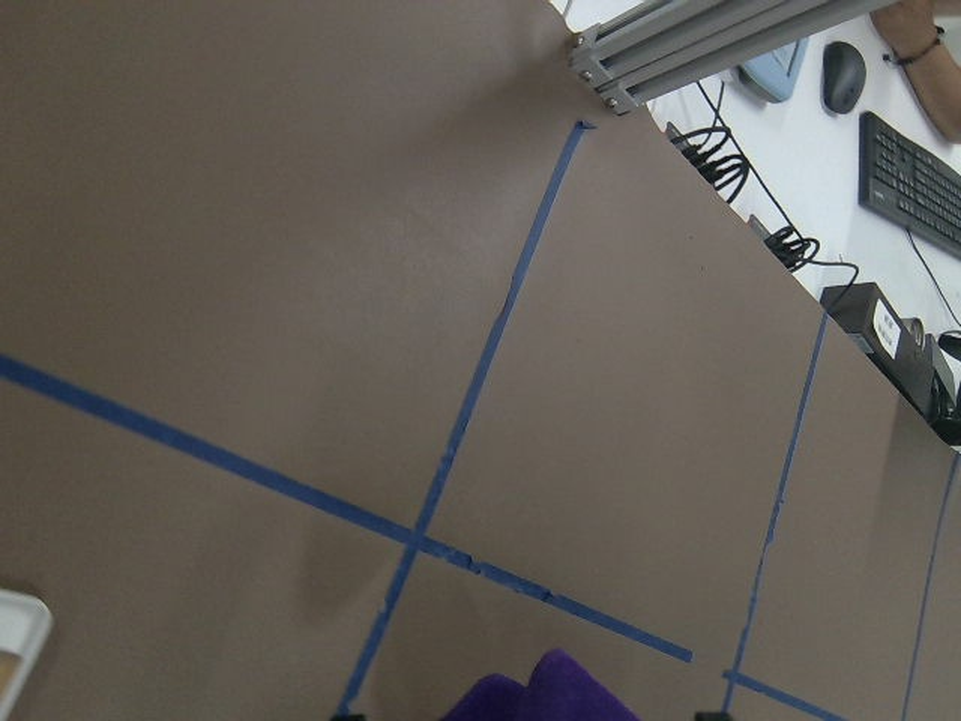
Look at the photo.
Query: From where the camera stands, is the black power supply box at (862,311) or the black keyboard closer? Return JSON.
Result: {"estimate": "black power supply box"}
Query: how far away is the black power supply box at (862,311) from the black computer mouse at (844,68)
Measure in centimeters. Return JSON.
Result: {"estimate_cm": 36.9}
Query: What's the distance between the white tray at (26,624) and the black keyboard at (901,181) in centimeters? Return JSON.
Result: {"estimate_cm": 126.2}
